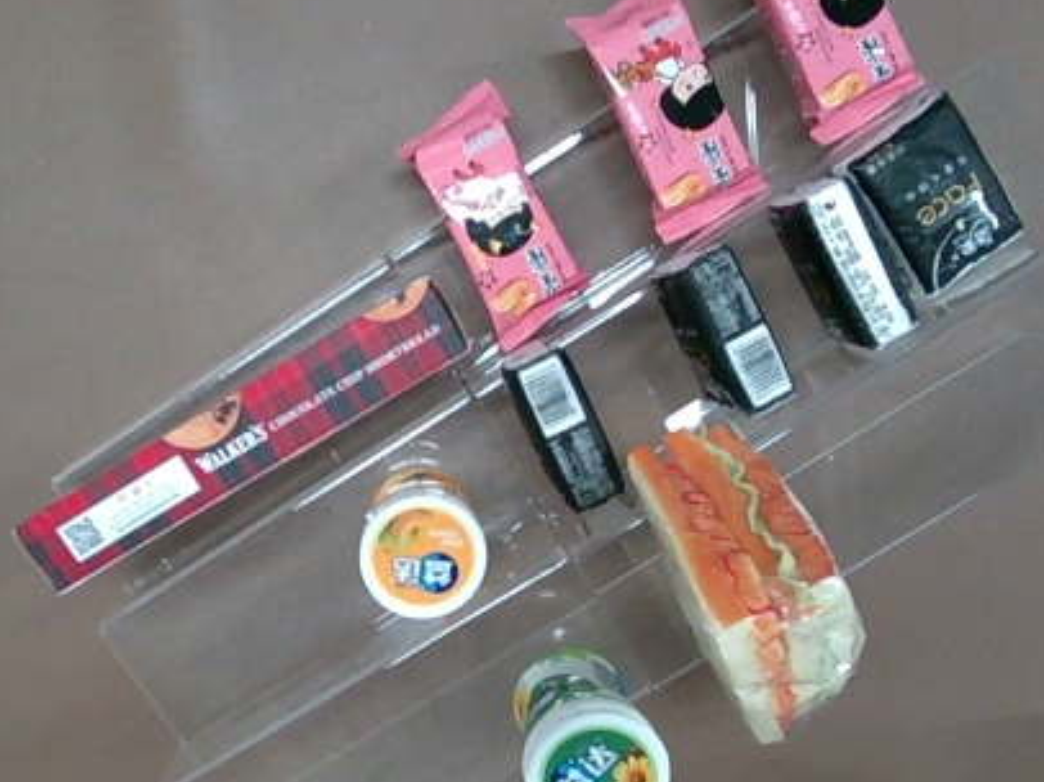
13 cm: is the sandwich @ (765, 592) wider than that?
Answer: No.
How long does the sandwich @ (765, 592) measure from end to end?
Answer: 12.9 cm.
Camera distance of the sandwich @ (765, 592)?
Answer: 34.9 cm.
